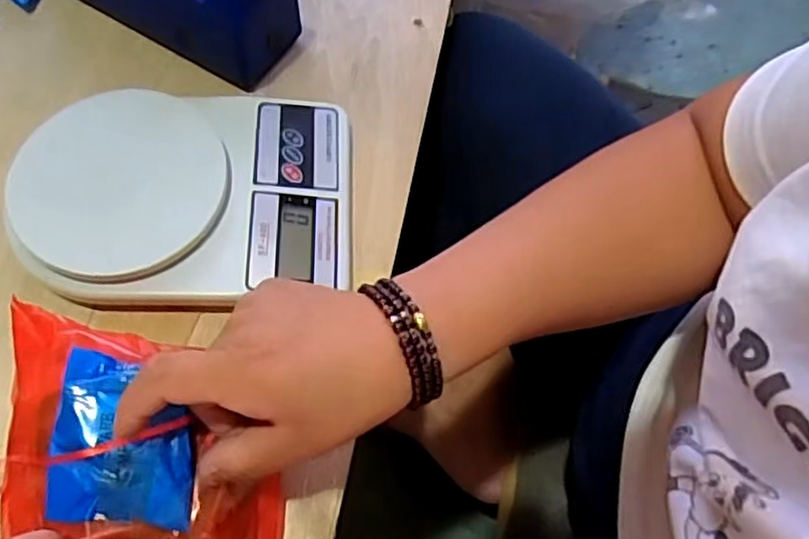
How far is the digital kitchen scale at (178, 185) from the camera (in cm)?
43.2
